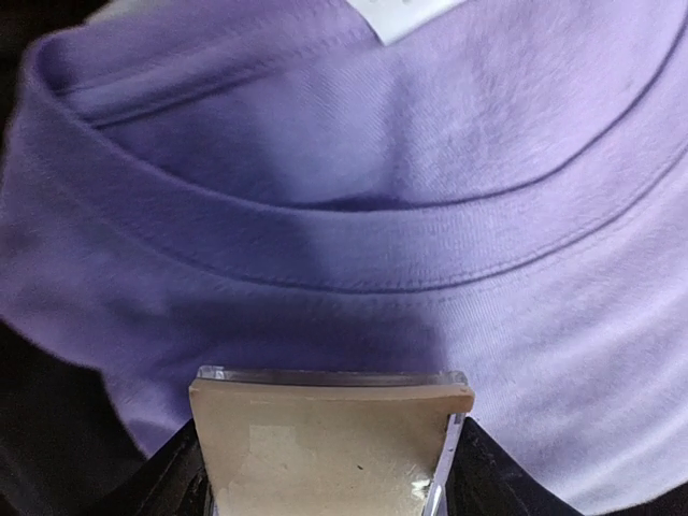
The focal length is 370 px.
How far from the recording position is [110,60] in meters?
0.07

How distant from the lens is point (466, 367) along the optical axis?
0.302 feet

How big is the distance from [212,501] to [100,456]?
0.312 ft

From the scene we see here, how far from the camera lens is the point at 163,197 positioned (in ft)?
0.25

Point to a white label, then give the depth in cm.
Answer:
(403, 13), 6.4 cm

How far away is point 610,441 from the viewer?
8.5cm

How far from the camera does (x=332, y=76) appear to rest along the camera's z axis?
0.07m

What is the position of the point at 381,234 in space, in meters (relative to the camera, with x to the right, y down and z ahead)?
(0.010, -0.004, 0.079)

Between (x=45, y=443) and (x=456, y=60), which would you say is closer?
(x=456, y=60)

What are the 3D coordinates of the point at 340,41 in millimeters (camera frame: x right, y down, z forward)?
(1, -43, 67)

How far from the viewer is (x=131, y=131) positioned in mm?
70

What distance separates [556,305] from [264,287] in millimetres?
74

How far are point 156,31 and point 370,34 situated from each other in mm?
47

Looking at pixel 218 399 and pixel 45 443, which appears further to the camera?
pixel 45 443

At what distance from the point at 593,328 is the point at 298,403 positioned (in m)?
0.08

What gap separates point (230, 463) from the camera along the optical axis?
7.9 centimetres

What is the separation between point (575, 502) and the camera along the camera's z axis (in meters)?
0.10
